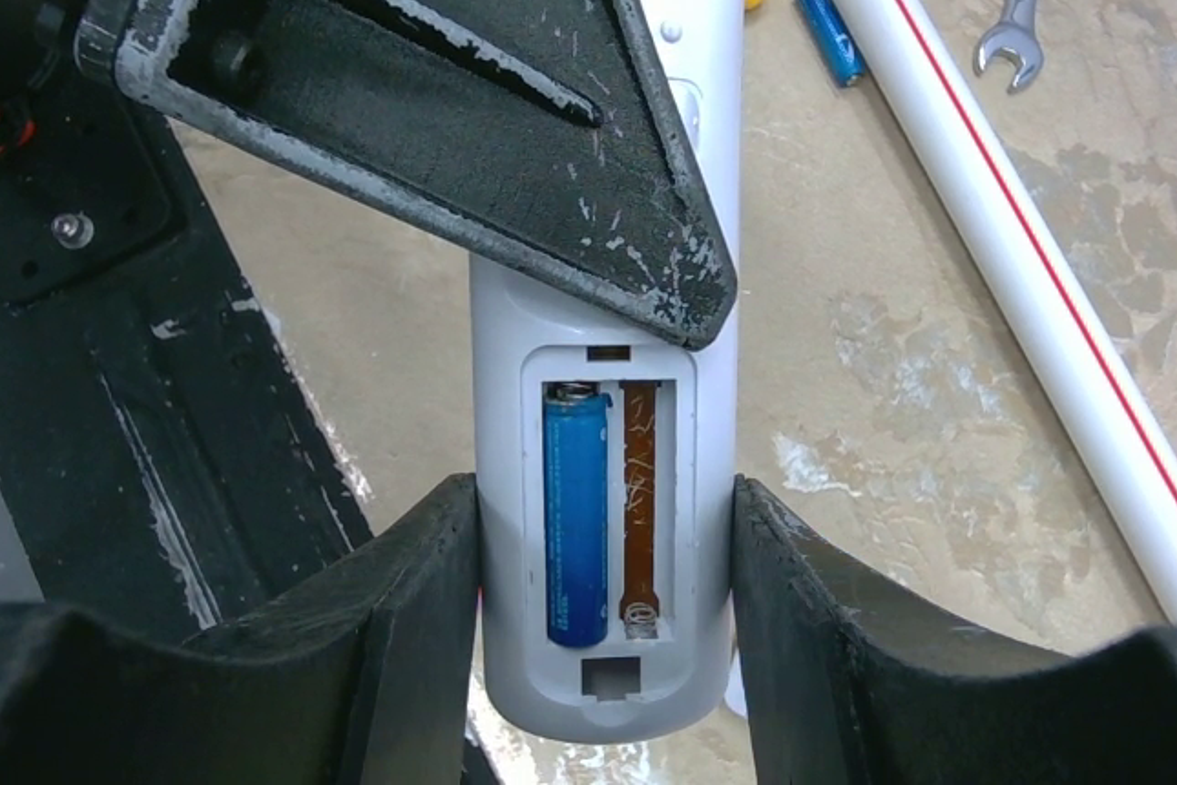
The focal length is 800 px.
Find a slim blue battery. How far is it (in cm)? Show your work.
Location: (575, 406)
Endpoints: (572, 647), (577, 384)
Apparent size = √((577 - 572)² + (647 - 384)²) = 263 px
True size ≈ 4.3 cm
Depth = focal length × true size / apparent size = 800 × 4.3 / 263 = 13.1 cm
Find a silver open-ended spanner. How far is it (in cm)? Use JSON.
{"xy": [1011, 35], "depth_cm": 29.9}
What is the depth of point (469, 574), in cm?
11.4
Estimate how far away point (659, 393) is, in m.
0.125
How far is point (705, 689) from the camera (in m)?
0.132
